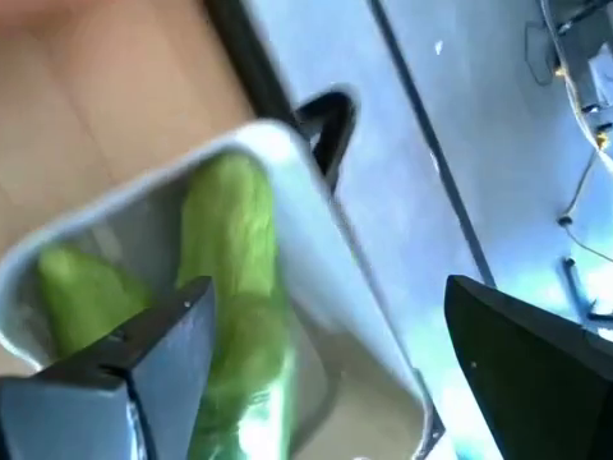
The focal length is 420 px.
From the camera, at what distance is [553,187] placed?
219.0cm

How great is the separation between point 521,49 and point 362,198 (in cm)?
137.6

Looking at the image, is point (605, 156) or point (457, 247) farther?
point (605, 156)

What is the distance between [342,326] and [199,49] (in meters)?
0.186

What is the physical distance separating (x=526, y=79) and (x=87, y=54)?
235.9 cm

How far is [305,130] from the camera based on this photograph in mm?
275

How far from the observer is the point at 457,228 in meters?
1.728

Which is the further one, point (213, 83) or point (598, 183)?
point (598, 183)

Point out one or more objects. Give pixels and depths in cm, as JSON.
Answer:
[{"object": "white-grey basket", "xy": [303, 166], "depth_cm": 19.4}]

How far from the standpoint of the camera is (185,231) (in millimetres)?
188

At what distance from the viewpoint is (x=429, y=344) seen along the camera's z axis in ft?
5.228

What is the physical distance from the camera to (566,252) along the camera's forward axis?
7.295ft

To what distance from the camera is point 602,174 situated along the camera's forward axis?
2530 millimetres

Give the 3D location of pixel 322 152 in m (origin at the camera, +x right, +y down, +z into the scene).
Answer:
(0.010, -0.050, 0.266)

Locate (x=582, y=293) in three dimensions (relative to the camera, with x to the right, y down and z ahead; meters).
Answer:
(1.498, 0.343, 2.296)

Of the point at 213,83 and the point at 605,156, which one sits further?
the point at 605,156

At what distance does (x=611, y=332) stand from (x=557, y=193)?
2.887 ft

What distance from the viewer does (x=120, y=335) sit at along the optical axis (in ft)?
0.234
